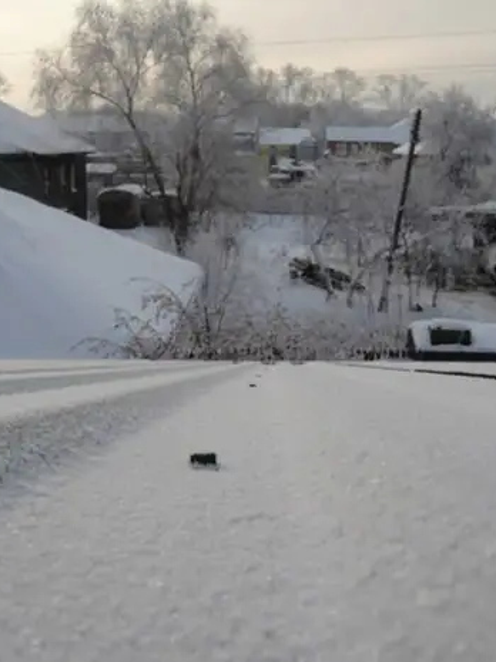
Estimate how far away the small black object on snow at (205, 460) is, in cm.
217.8
